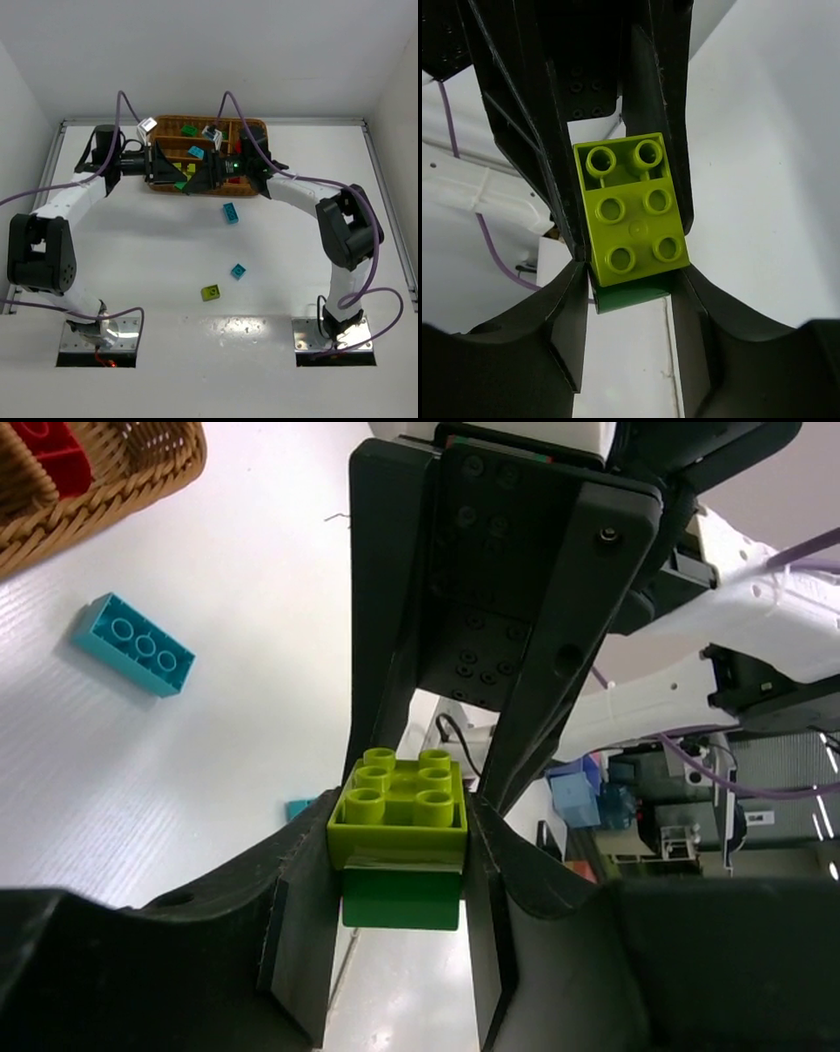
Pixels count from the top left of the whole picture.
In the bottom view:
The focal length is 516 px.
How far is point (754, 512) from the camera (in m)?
0.733
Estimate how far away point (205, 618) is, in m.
0.384
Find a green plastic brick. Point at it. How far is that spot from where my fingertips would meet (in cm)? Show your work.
Where the fingertips would meet: at (401, 801), depth ≈ 14.9 cm
Green plastic brick: at (401, 897), depth ≈ 12.6 cm
Ahead = object depth - fingertip depth = 12.6 - 14.9 = -2.3 cm
Right of the fingertips ≈ 0.1 cm
Down from the fingertips ≈ 2.1 cm
Straight-line distance = √(ahead² + right² + down²) = √((-2.3)² + 0.1² + 2.1²) = 3.1 cm
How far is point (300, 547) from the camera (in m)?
0.498
